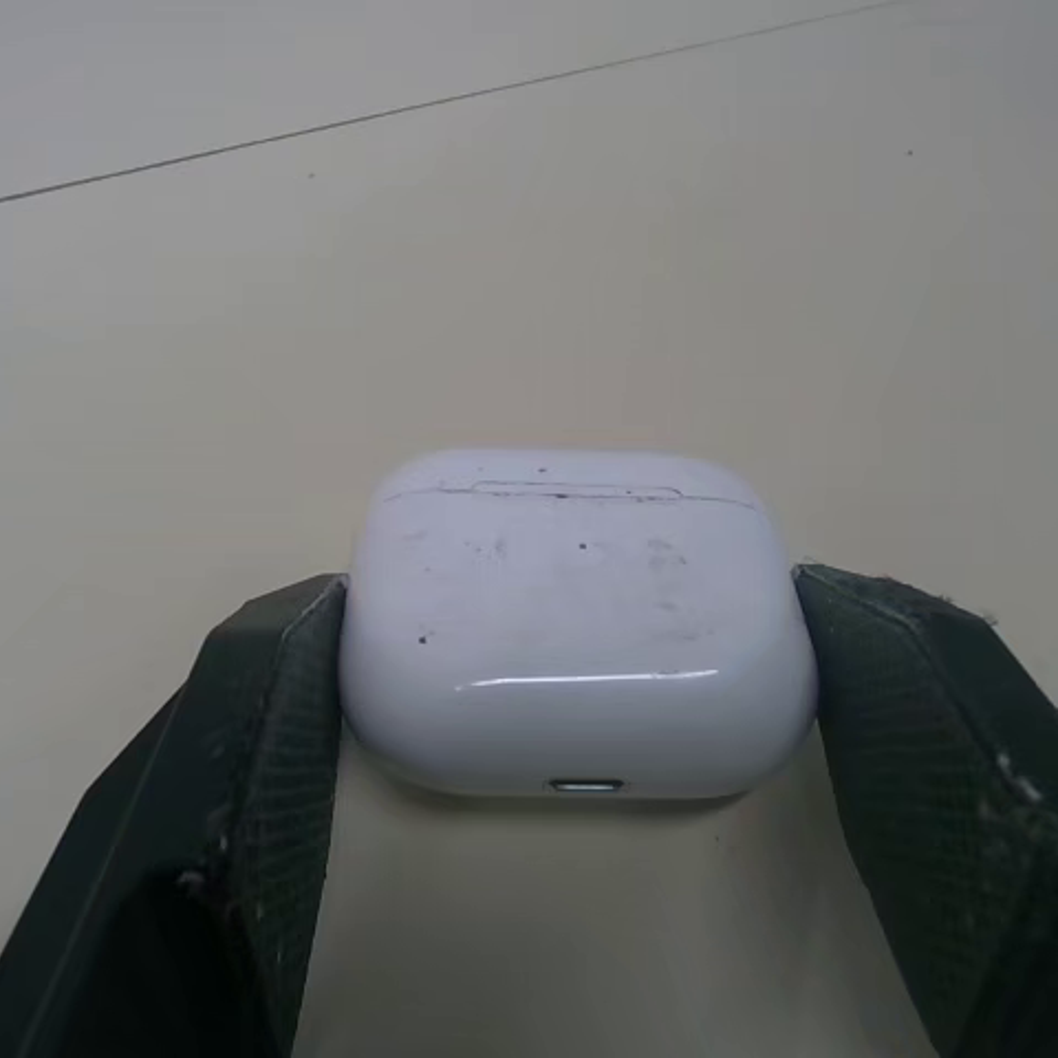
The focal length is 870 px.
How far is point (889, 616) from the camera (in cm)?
7.8
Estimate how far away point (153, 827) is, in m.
0.06
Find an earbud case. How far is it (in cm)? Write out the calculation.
Position in the image: (580, 627)
Opposite edges: (345, 619), (808, 631)
Apparent size = sqrt((808 - 345)**2 + (631 - 619)**2) = 463 px
Actual size ~ 4.8 cm
Distance = focal length * actual size / apparent size = 870 * 4.8 / 463 = 9.0 cm
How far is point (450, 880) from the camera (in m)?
0.10
